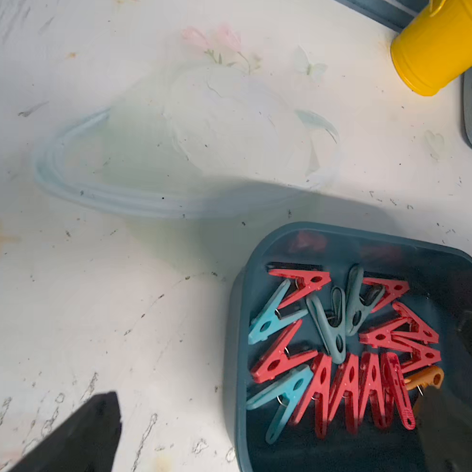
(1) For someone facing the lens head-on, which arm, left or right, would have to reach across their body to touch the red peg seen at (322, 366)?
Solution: Right.
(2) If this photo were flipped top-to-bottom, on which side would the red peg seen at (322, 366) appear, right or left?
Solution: Right.
